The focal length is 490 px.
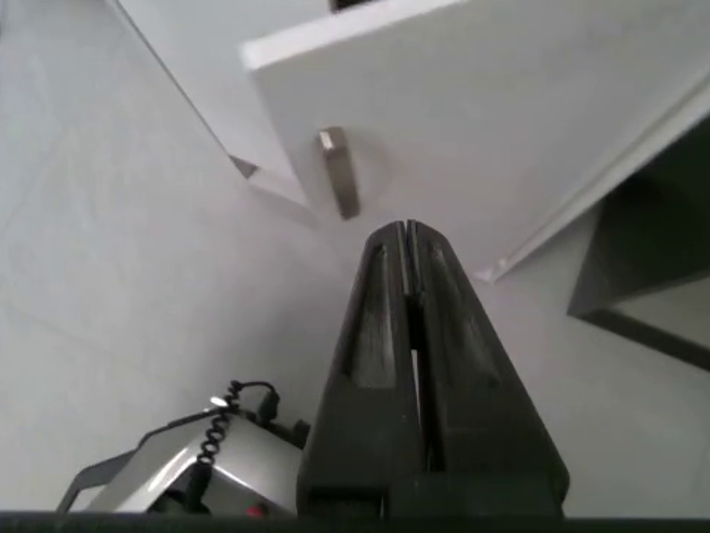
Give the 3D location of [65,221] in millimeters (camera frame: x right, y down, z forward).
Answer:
(-667, -104, 1145)

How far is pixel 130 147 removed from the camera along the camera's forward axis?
114.1cm

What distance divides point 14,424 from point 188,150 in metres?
0.730

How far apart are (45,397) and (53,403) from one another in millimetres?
25

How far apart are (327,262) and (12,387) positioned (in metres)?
0.771

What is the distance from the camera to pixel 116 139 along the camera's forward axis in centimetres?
114.7

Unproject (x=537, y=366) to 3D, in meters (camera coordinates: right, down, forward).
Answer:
(0.379, 0.206, 0.991)

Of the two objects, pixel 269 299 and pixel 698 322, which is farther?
pixel 269 299

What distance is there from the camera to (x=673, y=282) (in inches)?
24.35

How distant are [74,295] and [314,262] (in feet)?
1.825

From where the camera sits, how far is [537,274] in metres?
1.005

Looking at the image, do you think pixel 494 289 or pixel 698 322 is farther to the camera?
pixel 494 289

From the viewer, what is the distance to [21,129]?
1.179 metres

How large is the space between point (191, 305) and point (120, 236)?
235mm

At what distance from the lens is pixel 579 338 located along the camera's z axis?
0.986 m

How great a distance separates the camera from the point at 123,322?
3.632ft

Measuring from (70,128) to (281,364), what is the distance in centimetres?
75.1

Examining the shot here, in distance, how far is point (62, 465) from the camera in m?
1.091

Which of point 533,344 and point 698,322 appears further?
point 533,344

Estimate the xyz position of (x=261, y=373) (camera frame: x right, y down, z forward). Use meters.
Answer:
(-0.201, 0.232, 1.060)

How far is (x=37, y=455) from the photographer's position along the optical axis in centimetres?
110.1
